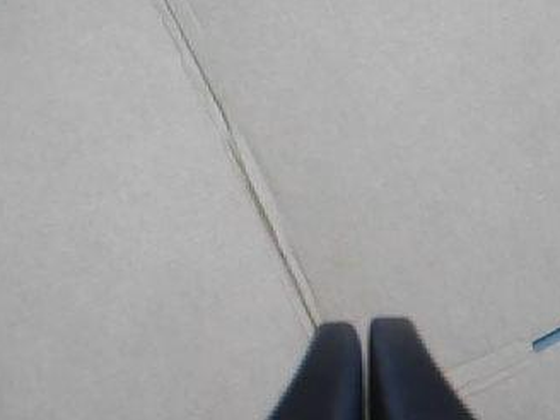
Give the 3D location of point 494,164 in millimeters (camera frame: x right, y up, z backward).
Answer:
(73, 15, -283)

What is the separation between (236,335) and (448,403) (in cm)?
19.0

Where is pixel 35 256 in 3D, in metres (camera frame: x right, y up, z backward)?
(-0.083, -0.016, -0.299)

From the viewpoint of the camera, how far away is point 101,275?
293 millimetres

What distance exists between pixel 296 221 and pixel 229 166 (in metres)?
0.032

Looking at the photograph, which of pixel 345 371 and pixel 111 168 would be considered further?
pixel 111 168

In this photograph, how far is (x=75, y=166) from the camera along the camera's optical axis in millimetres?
308

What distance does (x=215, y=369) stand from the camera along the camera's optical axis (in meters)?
0.276

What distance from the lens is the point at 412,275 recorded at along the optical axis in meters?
0.275

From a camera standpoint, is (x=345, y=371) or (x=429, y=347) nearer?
(x=345, y=371)

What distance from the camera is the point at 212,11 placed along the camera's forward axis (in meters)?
0.320

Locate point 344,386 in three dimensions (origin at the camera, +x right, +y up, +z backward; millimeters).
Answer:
(7, -20, -97)

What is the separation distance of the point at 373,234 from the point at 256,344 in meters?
0.052

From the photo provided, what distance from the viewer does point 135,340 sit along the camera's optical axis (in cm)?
28.3

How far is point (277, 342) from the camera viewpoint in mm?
275

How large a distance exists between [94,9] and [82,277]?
10.6cm

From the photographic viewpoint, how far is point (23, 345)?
289 millimetres

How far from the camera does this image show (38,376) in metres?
0.285

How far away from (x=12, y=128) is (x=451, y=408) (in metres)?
0.259

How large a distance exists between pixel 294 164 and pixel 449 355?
0.276ft

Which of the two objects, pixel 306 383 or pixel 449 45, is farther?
pixel 449 45
